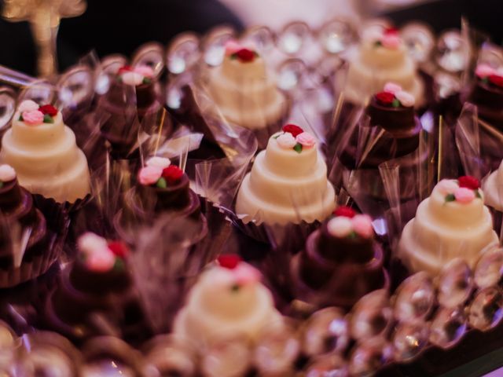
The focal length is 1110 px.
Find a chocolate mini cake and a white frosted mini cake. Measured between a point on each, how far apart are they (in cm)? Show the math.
Chocolate mini cake: at (95, 293), depth: about 38.4 cm
White frosted mini cake: at (226, 304), depth: about 37.8 cm
Difference in the image plane: about 4.6 cm
Depth difference = 38.4 - 37.8 = 0.6 cm
Distance = sqrt(difference in the image plane^2 + depth difference^2) = sqrt(4.6^2 + 0.6^2) = 4.6 cm
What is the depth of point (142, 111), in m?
0.507
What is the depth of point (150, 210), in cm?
43.1
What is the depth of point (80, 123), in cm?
51.3
